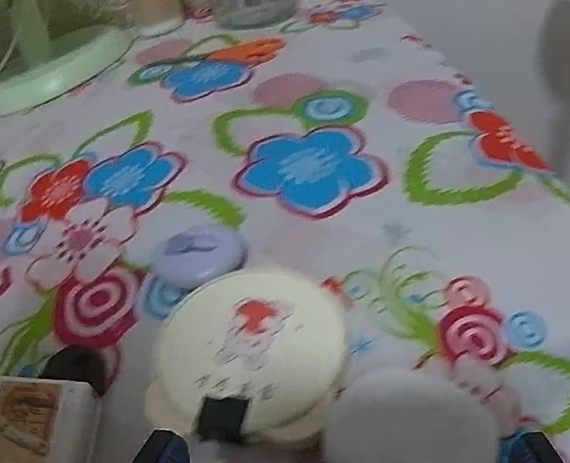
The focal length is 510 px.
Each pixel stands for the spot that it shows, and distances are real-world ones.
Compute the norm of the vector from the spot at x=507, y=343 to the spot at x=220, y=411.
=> Roughly 109 mm.
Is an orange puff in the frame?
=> no
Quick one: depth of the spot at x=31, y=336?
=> Approximately 220 mm.
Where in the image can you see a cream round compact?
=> x=253, y=344
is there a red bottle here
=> no
